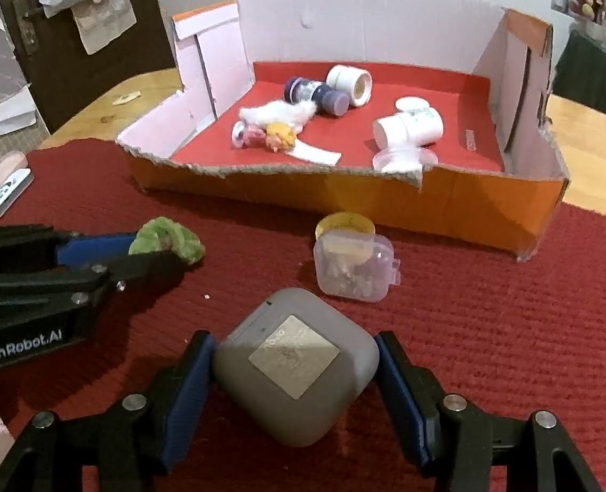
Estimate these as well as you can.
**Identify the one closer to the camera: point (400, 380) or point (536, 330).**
Point (400, 380) is closer to the camera.

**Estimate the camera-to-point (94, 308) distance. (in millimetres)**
100 millimeters from the camera.

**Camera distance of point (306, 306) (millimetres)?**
Around 110 millimeters.

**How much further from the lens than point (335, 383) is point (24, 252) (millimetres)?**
Something like 30 millimeters.

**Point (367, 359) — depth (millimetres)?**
Maybe 99 millimeters.

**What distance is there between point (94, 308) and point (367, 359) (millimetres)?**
It's about 97 millimeters.

